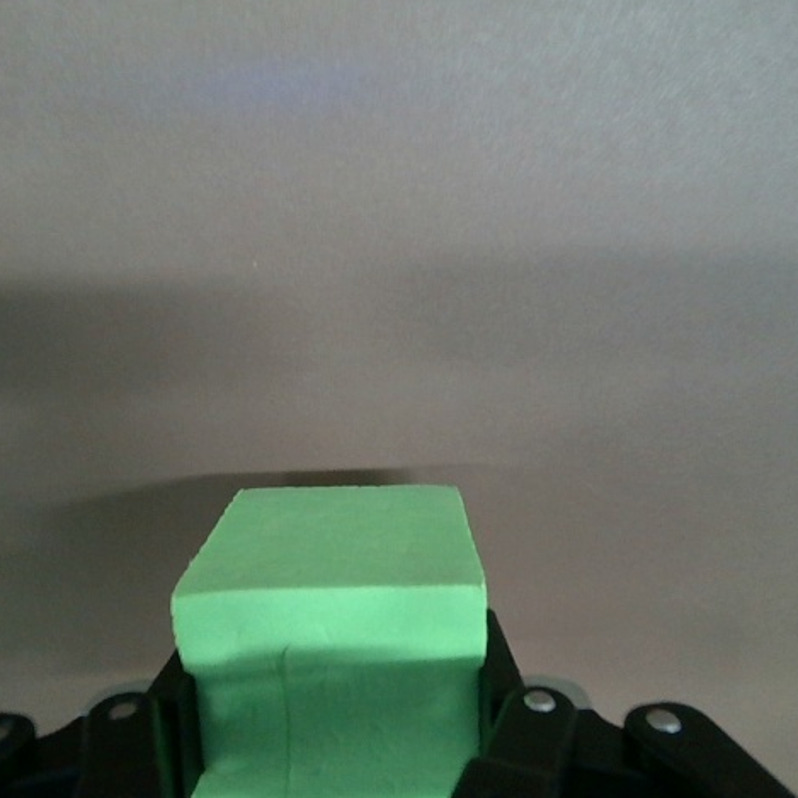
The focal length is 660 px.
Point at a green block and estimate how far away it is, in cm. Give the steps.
Location: (329, 604)
Endpoints: (177, 643), (485, 643)
Apparent size = 485 − 177 = 308 px
True size ≈ 5.7 cm
Distance from the camera = focal length × true size ÷ apparent size = 660 × 5.7 ÷ 308 = 12.2 cm
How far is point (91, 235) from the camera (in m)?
0.177
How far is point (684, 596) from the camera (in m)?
0.229
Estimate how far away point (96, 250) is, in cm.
17.8
